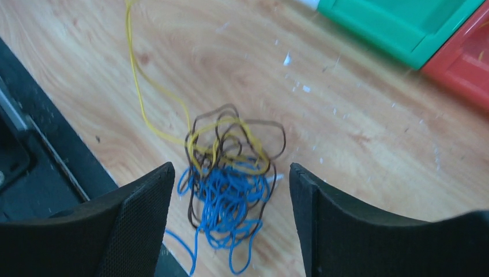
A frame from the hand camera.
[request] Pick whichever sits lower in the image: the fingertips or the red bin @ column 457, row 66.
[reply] the fingertips
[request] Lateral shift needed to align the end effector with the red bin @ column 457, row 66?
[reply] 0.193 metres to the right
